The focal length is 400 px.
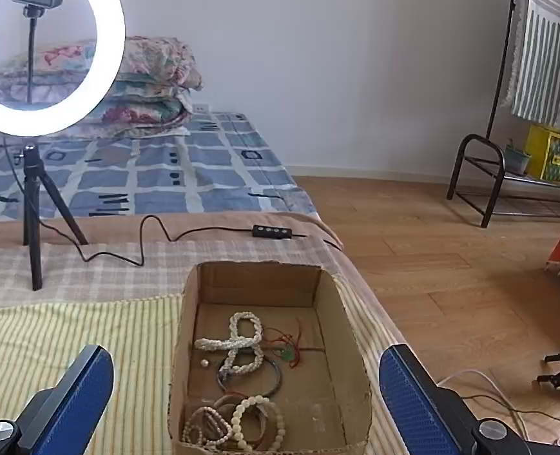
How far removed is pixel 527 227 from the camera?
177.8 centimetres

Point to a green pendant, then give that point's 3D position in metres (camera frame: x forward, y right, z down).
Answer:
(287, 351), at (0.437, 0.010, 0.141)

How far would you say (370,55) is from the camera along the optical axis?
1.74m

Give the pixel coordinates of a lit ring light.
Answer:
(35,40)

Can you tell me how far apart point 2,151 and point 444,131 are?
2.06 metres

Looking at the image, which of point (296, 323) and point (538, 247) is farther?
point (538, 247)

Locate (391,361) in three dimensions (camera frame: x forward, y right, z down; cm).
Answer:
(10.7, 3.3, 3.8)

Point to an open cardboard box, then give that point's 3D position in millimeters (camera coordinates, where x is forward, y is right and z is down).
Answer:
[351,362], at (375, 73, 133)

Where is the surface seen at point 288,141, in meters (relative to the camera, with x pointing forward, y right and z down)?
(1.862, 0.043, -0.409)

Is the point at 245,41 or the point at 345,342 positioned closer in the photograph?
the point at 345,342

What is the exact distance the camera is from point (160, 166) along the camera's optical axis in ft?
3.28

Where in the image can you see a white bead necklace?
(238, 343)

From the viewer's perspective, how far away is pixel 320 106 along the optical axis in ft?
5.96

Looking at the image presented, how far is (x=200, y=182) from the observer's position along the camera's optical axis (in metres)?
0.93

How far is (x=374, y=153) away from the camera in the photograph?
78.57 inches

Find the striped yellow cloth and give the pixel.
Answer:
(61, 362)

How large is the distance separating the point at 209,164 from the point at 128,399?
780 mm

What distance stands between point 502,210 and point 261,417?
6.514ft

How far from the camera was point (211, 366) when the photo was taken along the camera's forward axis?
40.5 centimetres

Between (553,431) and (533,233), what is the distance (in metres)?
1.29

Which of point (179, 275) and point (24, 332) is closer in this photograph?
point (24, 332)

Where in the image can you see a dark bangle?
(251,381)

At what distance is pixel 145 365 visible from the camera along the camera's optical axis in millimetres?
395
